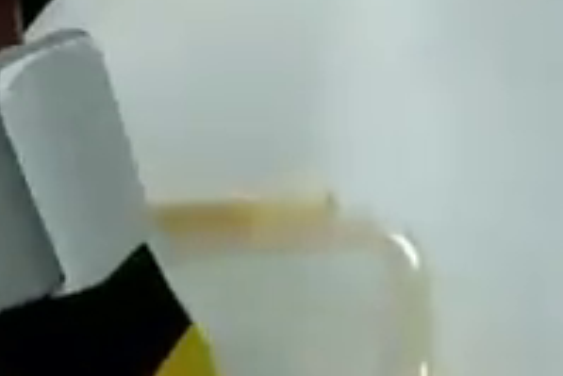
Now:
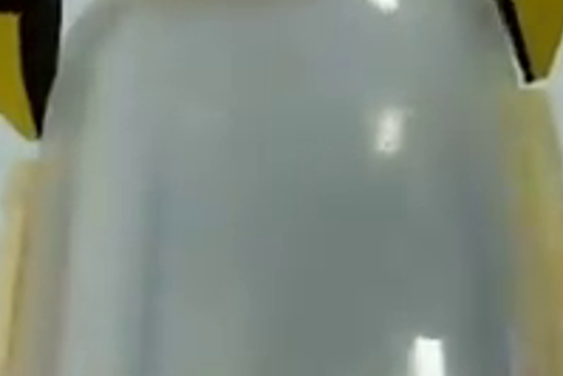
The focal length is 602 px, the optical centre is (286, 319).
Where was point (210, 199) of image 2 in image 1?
out of view
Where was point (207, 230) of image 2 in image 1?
out of view
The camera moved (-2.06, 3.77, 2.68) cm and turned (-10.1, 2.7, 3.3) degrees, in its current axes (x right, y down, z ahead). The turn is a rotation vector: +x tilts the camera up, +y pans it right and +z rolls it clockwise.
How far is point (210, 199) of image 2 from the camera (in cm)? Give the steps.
Match in image 1: out of view, so can't triangulate
Depth by eye: about 14.7 cm
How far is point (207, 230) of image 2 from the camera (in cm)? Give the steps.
Match in image 1: out of view, so can't triangulate
Depth by eye: about 14.6 cm
